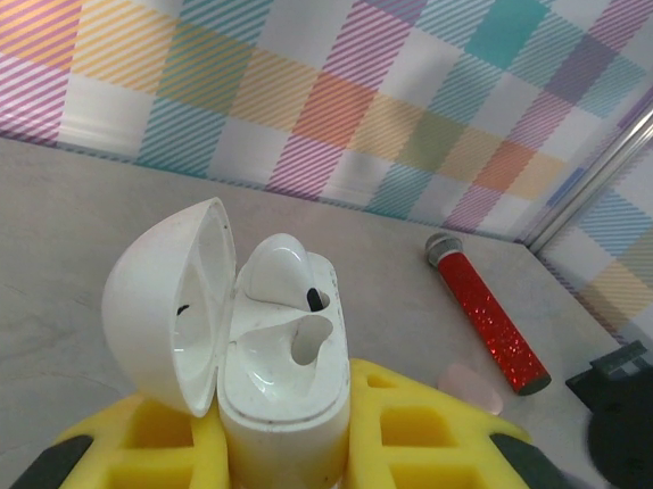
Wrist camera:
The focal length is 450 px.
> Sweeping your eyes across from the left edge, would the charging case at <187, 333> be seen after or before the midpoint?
before
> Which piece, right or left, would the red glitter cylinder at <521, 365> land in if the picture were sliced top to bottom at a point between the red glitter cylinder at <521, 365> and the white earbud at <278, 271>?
right
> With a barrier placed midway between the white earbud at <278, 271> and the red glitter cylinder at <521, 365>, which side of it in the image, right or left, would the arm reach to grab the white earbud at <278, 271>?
left
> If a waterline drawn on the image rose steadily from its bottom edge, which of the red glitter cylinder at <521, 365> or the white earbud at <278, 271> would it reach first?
the red glitter cylinder
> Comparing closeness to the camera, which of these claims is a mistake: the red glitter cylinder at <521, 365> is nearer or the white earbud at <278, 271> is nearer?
the red glitter cylinder is nearer
